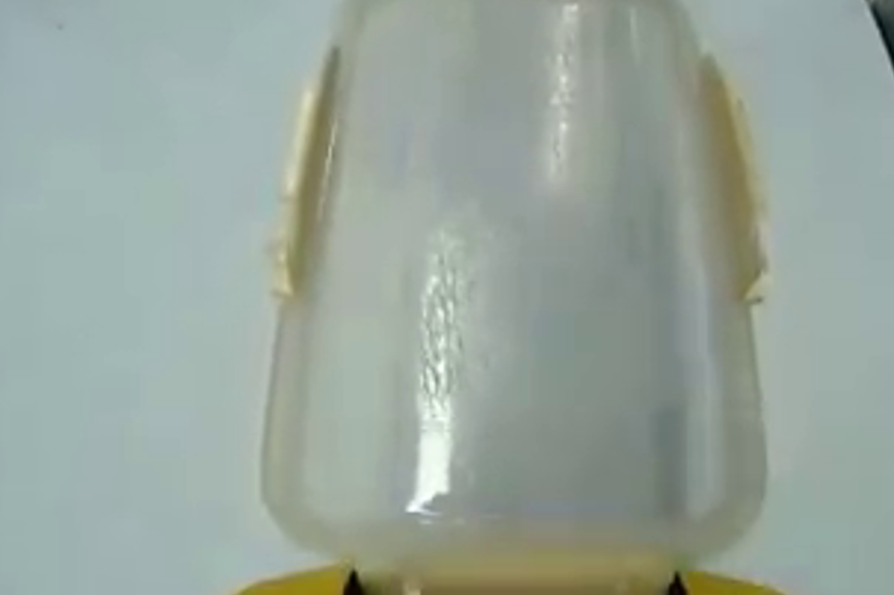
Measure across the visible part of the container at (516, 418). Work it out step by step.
Physical size ≈ 11.5 cm
Opposite edges: (282, 298), (753, 298)
Size in pixels = 753 - 282 = 471 px
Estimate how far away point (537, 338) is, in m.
0.143
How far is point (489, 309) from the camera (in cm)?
14.5
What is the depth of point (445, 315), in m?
0.144
